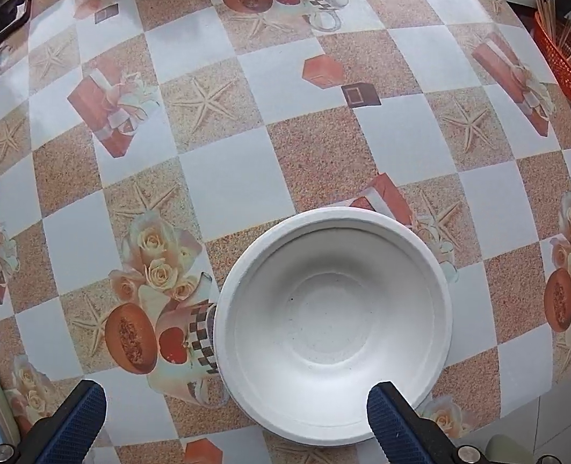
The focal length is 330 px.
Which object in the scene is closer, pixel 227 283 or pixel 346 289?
pixel 227 283

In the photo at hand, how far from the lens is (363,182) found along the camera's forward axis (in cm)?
20.0

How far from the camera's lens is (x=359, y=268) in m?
0.179

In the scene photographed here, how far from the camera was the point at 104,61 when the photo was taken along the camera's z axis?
0.217 m

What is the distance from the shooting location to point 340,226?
0.514 ft

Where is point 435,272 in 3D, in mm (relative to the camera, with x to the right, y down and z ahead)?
(70, 16, 143)

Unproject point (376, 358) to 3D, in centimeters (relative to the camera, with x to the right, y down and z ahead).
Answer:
(5.4, 6.9, 17.4)

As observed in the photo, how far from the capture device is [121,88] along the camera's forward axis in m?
0.213

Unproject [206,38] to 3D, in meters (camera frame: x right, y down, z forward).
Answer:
(-0.052, -0.149, 0.215)

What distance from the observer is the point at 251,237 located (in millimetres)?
198

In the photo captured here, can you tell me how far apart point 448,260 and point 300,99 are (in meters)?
0.137

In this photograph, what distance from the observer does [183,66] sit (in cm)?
21.3

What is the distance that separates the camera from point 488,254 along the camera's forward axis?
7.55 inches

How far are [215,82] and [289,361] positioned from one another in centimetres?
18.8

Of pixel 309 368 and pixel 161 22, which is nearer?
pixel 309 368

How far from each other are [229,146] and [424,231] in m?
0.132

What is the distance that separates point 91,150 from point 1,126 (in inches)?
5.07

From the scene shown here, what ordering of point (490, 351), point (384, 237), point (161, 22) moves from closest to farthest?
point (384, 237) < point (490, 351) < point (161, 22)

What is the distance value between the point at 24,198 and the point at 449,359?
1.093 ft

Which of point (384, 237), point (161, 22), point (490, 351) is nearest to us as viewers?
point (384, 237)

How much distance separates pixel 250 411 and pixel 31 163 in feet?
0.817

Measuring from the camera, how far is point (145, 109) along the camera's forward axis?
210 millimetres

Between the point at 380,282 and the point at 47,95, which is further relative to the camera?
the point at 47,95
